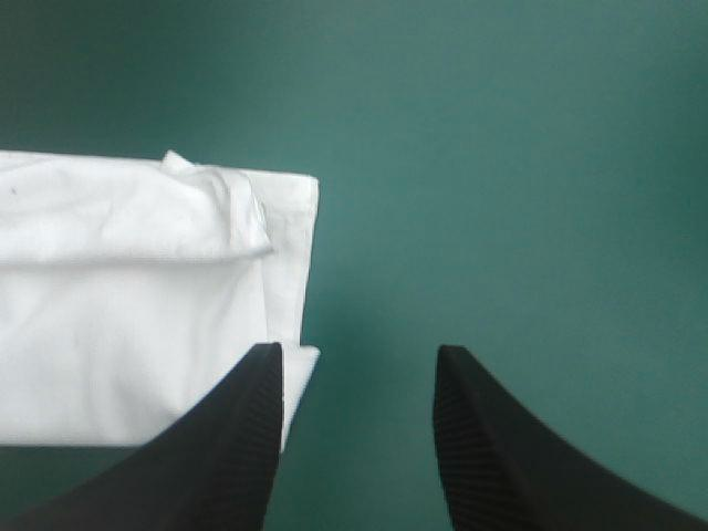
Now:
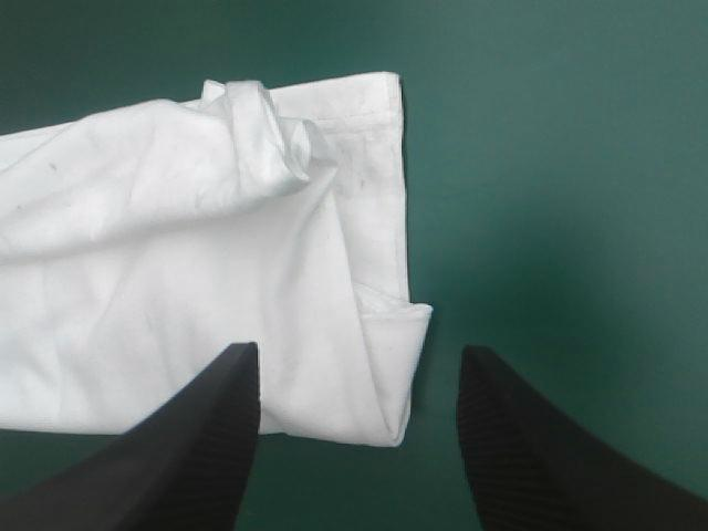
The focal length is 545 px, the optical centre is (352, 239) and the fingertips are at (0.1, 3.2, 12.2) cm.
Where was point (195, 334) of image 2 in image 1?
[125, 355]
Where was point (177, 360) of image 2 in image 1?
[99, 375]
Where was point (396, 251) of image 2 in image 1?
[296, 307]
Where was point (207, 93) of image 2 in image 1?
[172, 163]
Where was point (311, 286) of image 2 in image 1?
[233, 325]
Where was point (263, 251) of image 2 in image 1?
[201, 294]
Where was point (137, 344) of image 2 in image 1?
[57, 359]
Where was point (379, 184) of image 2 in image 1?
[291, 255]
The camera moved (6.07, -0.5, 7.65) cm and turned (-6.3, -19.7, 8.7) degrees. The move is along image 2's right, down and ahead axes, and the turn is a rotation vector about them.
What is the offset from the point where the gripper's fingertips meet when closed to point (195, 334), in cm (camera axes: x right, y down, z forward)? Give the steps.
Match in image 1: (125, 355)
Lens distortion: small
Without the rotation = (125, 355) rotated by (6.3, 19.7, -8.7) degrees = (340, 304)
Parallax in x = 340 - 195 = 145 px
Pixels from centre = 340 - 352 = -12 px
Depth = (focal length · move right - pixels from centre · move ahead) / parallax = (545 · 6.07 - (-12) · 7.65) / 145 = (3308.15 - (-91.8)) / 145 = 3399.95 / 145 = 23.4 cm
Right of the camera = (x - centre x) · depth / focal length = (195 - 352) · 23.4 / 545 = -6.7 cm
Down from the camera = (y - centre y) · depth / focal length = (334 - 239) · 23.4 / 545 = 4.1 cm
Offset = (right, down, depth) - fingertips = (-6.7, 4.1, 23.4) - (0.1, 3.2, 12.2) = (-6.8, 0.9, 11.2) cm
Would the fingertips close on that exact spot? no
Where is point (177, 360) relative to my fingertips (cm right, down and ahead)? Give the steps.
Match in image 1: (99, 375)
Lens distortion: small
Without the rotation = (99, 375) rotated by (6.3, 19.7, -8.7) degrees = (321, 323)
Parallax in x = 321 - 177 = 144 px
Pixels from centre = 321 - 352 = -31 px
Depth = (focal length · move right - pixels from centre · move ahead) / parallax = (545 · 6.07 - (-31) · 7.65) / 144 = (3308.15 - (-237.15)) / 144 = 3545.3 / 144 = 24.6 cm
Right of the camera = (x - centre x) · depth / focal length = (177 - 352) · 24.6 / 545 = -7.9 cm
Down from the camera = (y - centre y) · depth / focal length = (360 - 239) · 24.6 / 545 = 5.5 cm
Offset = (right, down, depth) - fingertips = (-7.9, 5.5, 24.6) - (0.1, 3.2, 12.2) = (-8.0, 2.3, 12.4) cm
Would the fingertips close on that exact spot? no
